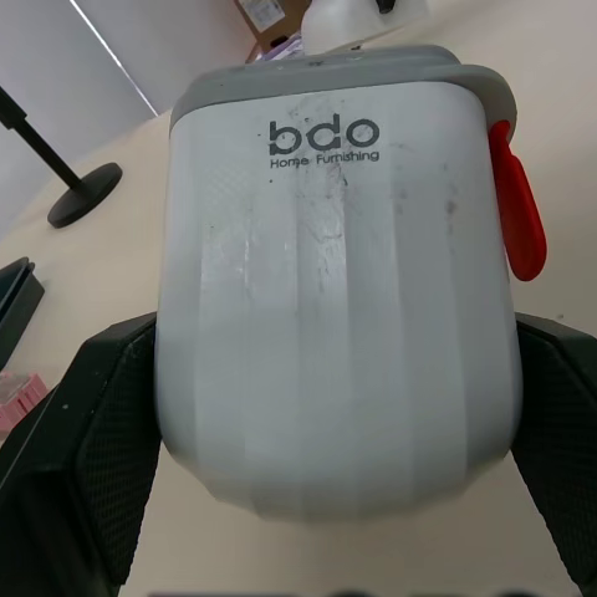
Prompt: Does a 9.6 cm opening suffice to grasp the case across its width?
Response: yes

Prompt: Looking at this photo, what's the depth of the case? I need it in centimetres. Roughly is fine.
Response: 7 cm

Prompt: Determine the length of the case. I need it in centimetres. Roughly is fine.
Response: 8 cm

